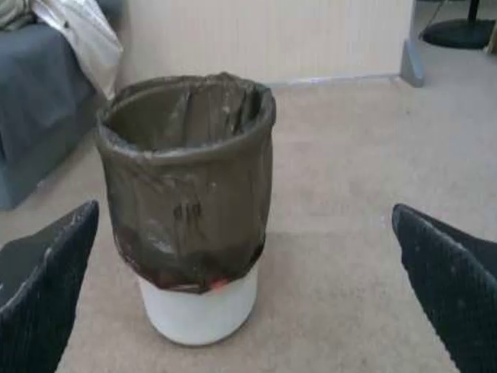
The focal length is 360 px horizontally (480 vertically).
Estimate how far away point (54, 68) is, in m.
0.982
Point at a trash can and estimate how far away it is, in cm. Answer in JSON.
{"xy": [184, 240], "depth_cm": 44.1}
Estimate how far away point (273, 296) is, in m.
0.605
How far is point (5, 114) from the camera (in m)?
0.795
